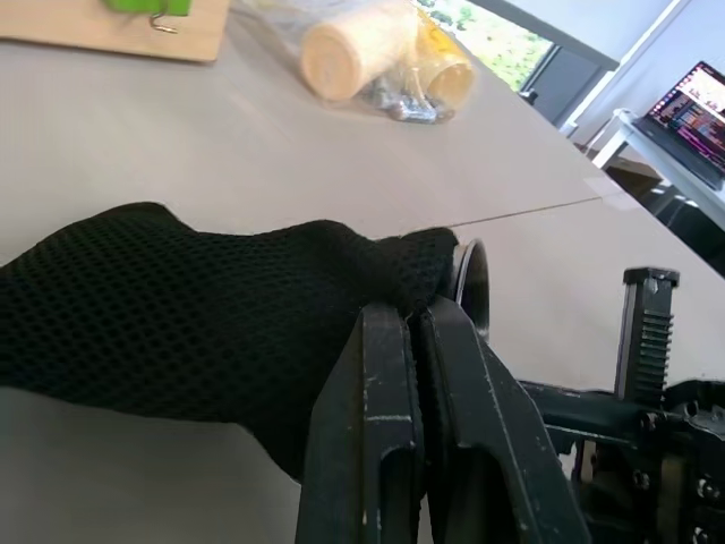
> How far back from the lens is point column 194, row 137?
The depth of point column 194, row 137 is 230 millimeters.
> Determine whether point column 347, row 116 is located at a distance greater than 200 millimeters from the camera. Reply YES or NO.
YES.
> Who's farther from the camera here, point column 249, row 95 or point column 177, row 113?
Given point column 249, row 95 and point column 177, row 113, the farther one from the lens is point column 249, row 95.
